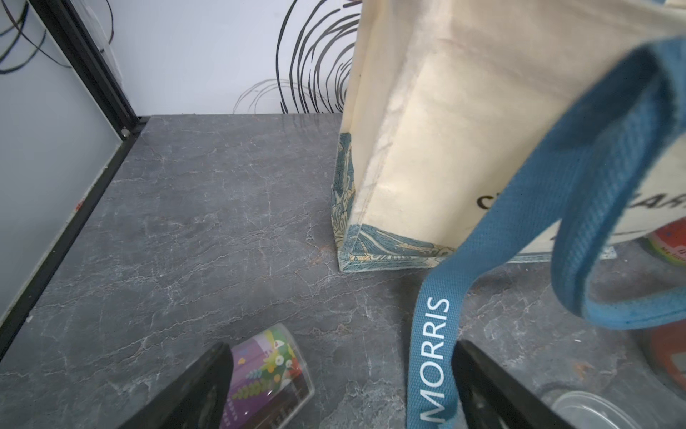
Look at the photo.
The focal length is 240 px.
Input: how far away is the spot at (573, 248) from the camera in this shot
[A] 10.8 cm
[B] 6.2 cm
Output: A
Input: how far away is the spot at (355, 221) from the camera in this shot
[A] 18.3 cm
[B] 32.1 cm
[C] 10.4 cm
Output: A
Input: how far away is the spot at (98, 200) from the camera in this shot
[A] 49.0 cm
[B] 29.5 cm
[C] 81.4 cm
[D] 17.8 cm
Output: B
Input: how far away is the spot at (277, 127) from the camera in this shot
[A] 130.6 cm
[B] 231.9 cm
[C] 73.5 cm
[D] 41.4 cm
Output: D
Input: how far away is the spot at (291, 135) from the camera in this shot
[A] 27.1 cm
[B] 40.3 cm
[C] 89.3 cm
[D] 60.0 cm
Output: B
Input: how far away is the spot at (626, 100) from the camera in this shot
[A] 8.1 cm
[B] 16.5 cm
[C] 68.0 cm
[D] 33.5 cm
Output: A
